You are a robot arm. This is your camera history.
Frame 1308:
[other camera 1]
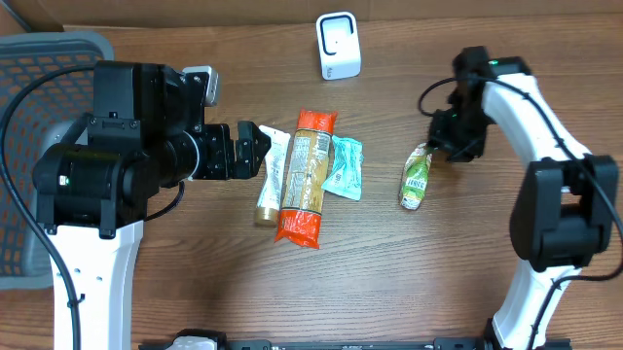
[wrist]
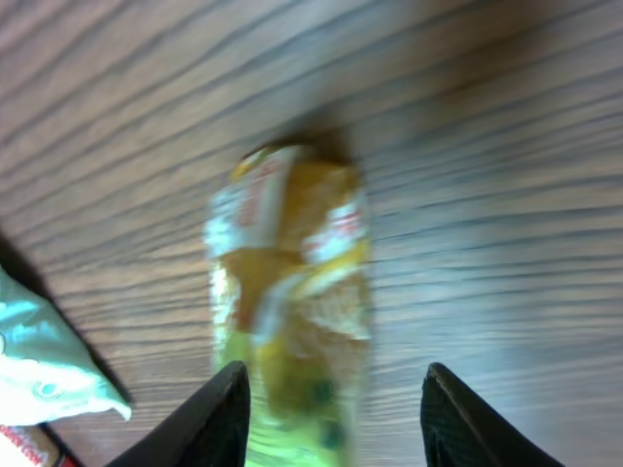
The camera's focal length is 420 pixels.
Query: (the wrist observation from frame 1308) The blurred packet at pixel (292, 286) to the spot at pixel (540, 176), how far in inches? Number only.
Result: 3.0
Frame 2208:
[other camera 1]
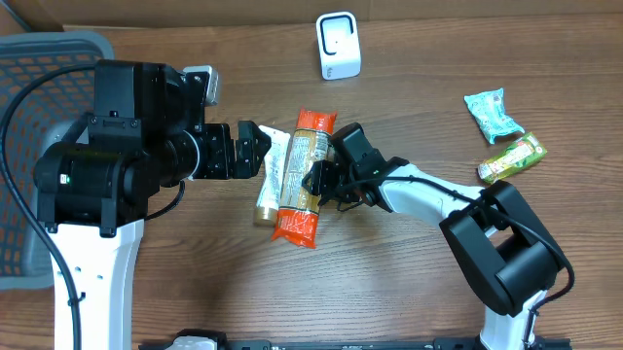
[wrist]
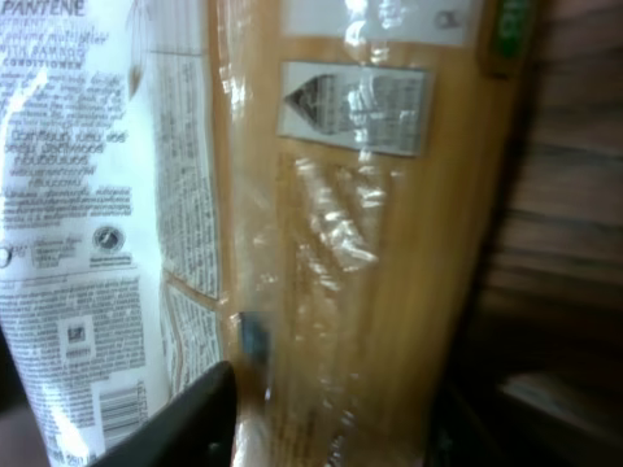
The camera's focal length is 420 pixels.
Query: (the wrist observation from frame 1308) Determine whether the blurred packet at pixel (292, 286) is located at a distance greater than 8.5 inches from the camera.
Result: No.
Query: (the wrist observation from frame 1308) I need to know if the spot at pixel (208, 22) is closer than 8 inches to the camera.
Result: Yes.
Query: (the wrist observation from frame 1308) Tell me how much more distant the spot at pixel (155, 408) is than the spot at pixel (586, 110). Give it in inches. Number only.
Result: 4.9
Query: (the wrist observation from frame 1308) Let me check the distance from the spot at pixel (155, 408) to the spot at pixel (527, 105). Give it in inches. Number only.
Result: 8.9
